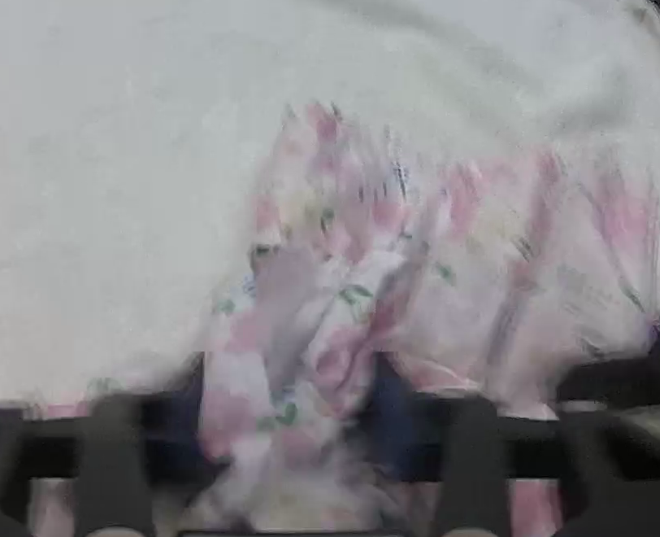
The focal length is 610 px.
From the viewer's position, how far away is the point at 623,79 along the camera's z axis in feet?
1.354

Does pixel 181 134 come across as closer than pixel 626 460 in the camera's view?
No

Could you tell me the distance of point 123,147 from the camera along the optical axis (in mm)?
228

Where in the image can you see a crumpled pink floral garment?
[424,253]

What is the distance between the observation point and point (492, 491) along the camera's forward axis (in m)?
0.072

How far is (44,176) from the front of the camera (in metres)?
0.207

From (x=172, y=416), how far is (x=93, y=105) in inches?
7.21

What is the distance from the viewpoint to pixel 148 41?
0.280 metres

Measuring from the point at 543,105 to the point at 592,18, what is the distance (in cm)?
23.4

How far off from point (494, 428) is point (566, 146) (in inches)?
10.68

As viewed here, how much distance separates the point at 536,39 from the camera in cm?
41.6

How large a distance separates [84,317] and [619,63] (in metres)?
0.441

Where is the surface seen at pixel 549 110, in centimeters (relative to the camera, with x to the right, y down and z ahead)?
(13.5, -9.4, 34.2)

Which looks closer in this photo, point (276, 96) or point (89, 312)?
point (89, 312)

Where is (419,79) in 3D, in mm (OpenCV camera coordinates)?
(51, -106, 326)

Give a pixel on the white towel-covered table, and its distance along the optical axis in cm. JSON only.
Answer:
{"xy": [50, 123], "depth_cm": 22.5}

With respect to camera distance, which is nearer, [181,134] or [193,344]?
[193,344]

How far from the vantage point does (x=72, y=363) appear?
166 mm

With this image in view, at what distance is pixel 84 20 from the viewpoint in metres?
0.279
